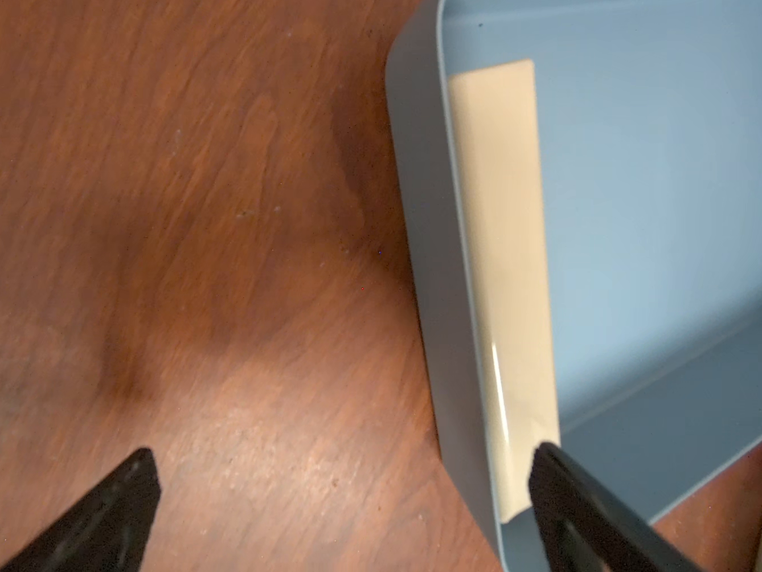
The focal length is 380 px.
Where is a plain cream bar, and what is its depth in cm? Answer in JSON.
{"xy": [491, 95], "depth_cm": 9.5}
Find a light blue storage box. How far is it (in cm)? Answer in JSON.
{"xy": [708, 34], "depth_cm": 17.8}
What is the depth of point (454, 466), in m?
0.14
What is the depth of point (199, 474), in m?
0.12
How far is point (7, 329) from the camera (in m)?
0.10
